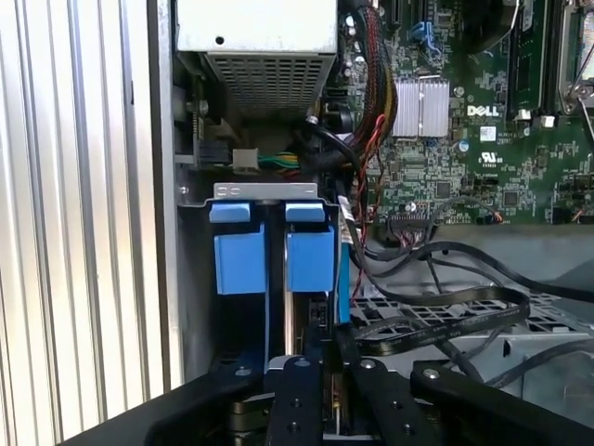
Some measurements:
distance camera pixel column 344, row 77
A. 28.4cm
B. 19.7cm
A. 28.4cm
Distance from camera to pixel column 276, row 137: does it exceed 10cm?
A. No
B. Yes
B. Yes
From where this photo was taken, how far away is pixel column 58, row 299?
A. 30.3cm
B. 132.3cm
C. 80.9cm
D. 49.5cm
A. 30.3cm
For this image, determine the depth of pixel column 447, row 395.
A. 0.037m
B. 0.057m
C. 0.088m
C. 0.088m
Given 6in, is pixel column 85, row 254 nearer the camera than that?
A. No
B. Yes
A. No
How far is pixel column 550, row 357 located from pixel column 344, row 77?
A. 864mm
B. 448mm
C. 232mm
C. 232mm
